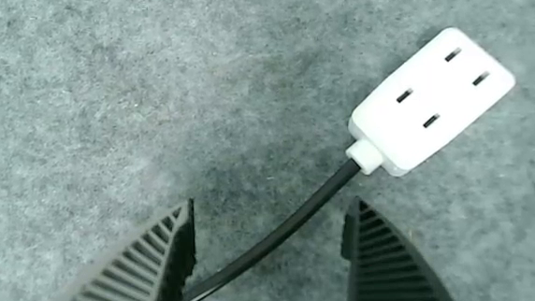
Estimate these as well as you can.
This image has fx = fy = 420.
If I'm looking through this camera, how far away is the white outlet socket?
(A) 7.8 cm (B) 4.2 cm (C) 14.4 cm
(C)
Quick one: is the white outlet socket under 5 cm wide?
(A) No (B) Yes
(B)
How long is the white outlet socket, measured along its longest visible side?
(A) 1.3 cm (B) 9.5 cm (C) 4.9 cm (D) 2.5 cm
(C)
